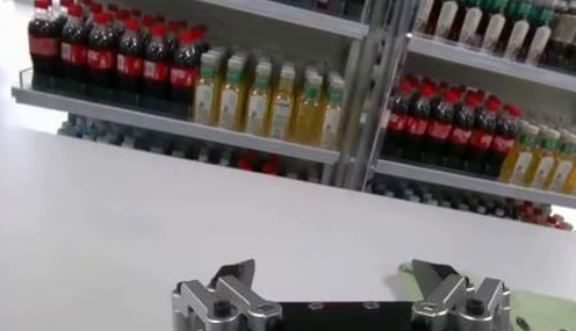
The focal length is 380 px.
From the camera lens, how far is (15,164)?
0.50 metres

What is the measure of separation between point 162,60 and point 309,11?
413mm

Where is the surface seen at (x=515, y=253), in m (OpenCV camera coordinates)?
(0.339, 0.131, 0.544)

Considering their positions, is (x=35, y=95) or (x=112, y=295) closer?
(x=112, y=295)

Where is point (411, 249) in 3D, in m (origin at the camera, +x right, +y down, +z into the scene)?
(0.165, 0.111, 0.498)

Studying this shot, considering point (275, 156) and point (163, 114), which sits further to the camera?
point (275, 156)

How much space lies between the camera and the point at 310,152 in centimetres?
109.9

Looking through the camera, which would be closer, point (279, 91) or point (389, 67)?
point (389, 67)

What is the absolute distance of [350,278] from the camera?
0.41 m

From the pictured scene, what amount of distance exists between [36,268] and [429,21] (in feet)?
3.55

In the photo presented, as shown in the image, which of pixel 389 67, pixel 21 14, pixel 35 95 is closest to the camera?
pixel 389 67

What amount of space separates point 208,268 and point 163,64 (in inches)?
31.72

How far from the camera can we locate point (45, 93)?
3.489 ft

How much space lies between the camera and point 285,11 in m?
1.01

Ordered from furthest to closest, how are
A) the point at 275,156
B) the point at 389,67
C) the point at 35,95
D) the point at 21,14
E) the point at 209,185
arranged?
the point at 21,14 → the point at 275,156 → the point at 35,95 → the point at 389,67 → the point at 209,185

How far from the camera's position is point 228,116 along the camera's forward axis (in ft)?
3.57

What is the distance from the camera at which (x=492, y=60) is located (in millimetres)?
1051

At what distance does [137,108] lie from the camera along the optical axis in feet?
3.56

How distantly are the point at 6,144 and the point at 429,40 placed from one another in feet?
3.15

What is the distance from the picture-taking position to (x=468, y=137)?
1.12 m

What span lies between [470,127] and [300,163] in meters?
0.55

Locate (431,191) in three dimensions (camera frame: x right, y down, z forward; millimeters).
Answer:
(520, 92, 1352)

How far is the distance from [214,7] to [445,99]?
0.80 meters
